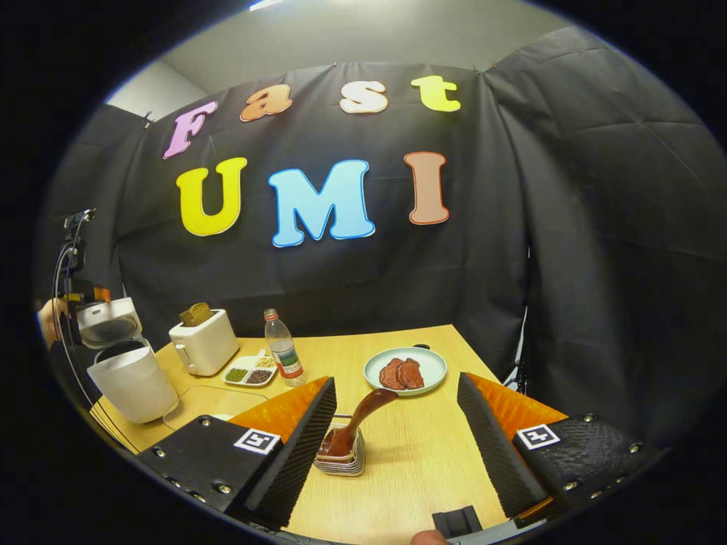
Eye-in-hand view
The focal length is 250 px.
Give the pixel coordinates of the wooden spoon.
<373, 404>
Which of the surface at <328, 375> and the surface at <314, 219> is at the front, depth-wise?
the surface at <328, 375>
